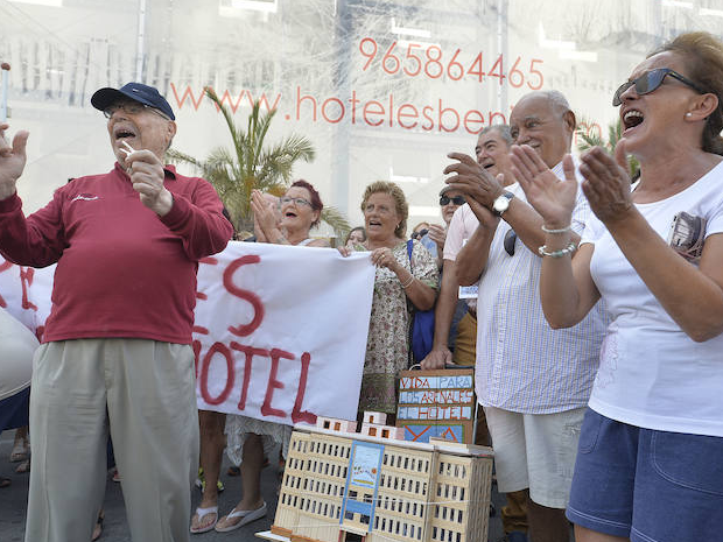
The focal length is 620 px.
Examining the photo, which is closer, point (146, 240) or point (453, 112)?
point (146, 240)

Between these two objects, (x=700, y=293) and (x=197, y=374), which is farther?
(x=197, y=374)

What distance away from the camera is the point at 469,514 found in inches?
85.3

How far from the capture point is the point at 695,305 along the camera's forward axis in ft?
4.13

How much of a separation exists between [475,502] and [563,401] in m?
0.49

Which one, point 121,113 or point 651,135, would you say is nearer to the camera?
point 651,135

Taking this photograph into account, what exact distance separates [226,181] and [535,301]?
13364mm

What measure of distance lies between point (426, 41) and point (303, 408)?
14.3 m

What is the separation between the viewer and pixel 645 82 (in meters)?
1.59

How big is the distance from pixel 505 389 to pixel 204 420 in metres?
2.13

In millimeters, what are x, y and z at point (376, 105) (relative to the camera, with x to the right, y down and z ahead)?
(379, -4154, 15742)

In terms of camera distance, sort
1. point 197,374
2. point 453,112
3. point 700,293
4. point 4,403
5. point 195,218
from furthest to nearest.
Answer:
point 453,112, point 197,374, point 4,403, point 195,218, point 700,293

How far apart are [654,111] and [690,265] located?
1.62 ft

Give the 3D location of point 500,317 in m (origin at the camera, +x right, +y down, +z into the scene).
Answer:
(0.55, 0.18, 2.44)

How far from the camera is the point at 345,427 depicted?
8.27 ft

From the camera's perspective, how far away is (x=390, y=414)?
3481 millimetres

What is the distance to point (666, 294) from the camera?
1.28 meters

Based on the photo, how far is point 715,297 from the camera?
49.1 inches

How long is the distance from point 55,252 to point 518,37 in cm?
1611

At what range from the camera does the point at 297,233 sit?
416cm

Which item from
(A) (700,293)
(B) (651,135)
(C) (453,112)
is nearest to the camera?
(A) (700,293)

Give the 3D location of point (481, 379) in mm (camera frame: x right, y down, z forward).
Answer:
(503, 456, 2596)

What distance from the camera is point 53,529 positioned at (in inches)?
87.9
